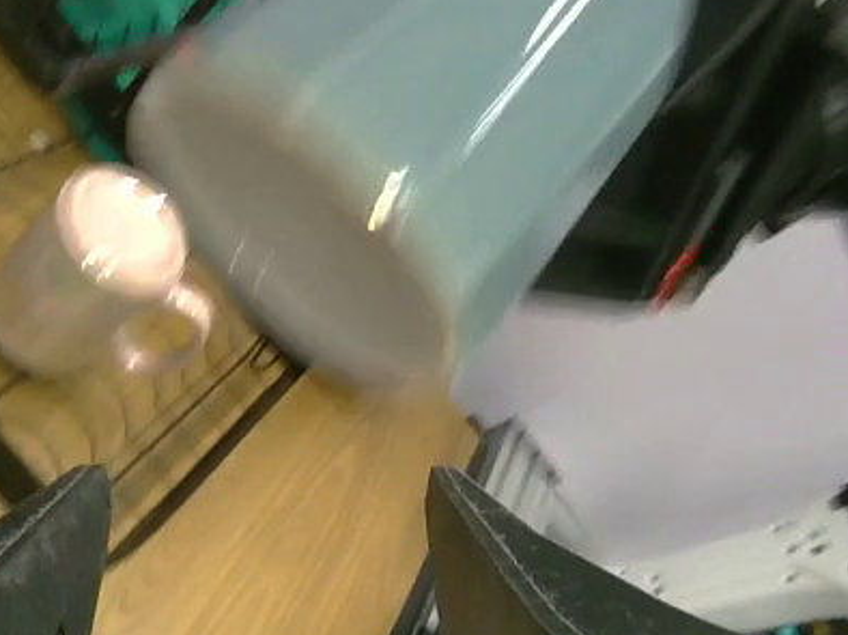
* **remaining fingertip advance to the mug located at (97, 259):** 0.266 metres
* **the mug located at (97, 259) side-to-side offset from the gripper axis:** Left: 0.106 metres
